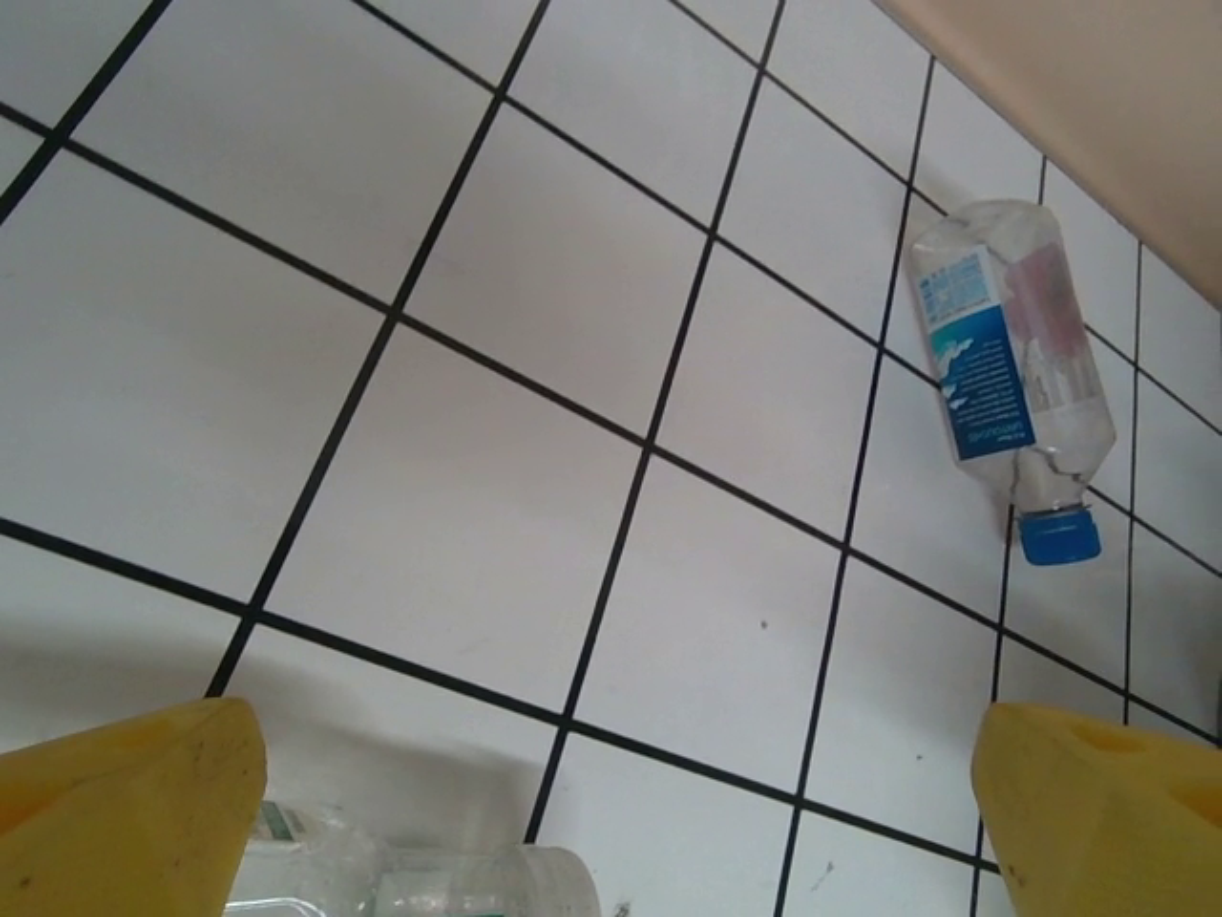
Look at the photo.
Operator: Work out how long the blue-capped bottle is.
Robot: 165 mm
Operator: Estimate depth: the blue cap.
Robot: 327 mm
